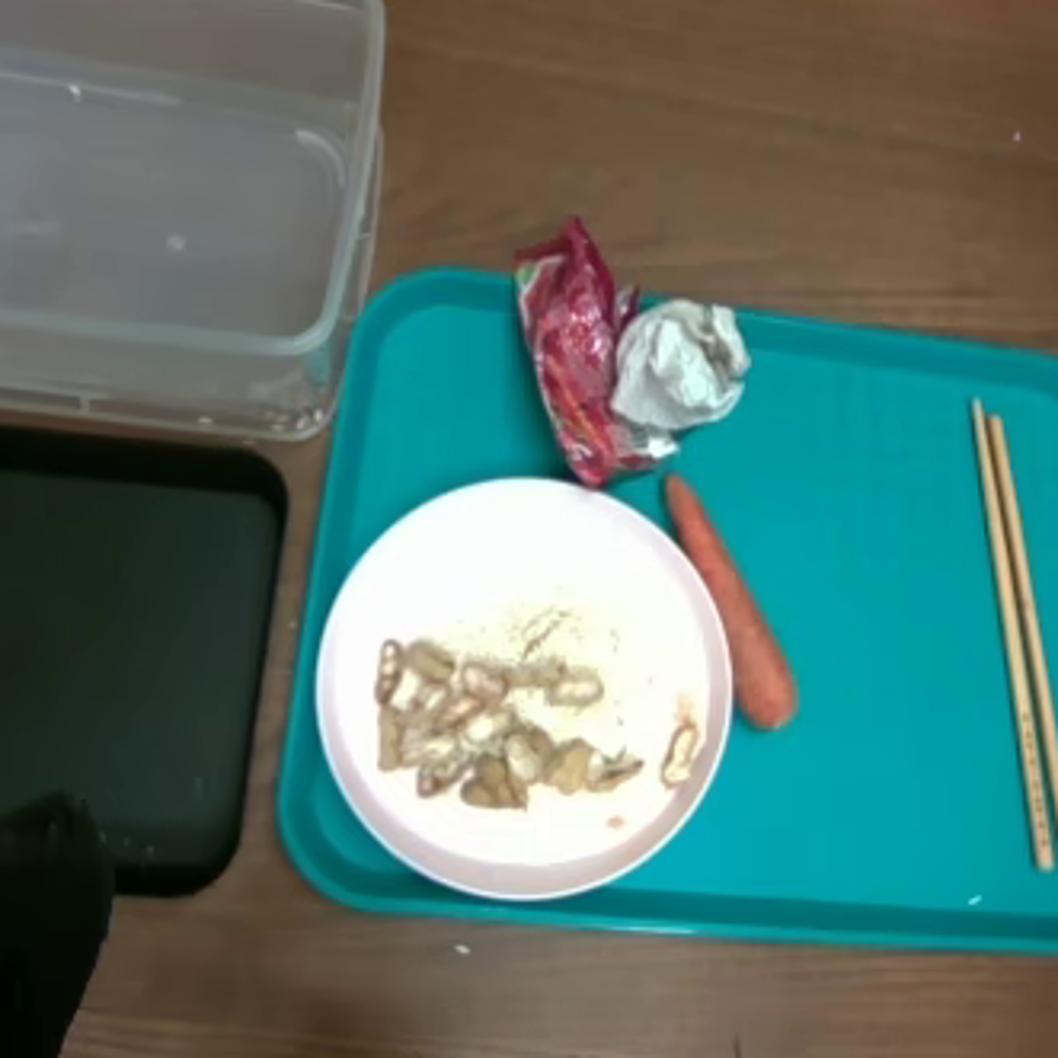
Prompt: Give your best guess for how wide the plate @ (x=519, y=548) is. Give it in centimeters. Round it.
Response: Roughly 19cm.

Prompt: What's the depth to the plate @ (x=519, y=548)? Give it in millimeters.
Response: It's about 492mm away.

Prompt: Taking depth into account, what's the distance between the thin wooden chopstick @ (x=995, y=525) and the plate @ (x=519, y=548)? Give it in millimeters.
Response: Around 253mm, point to point.

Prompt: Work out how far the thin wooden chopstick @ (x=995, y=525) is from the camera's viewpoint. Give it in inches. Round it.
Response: I'd estimate 22in.

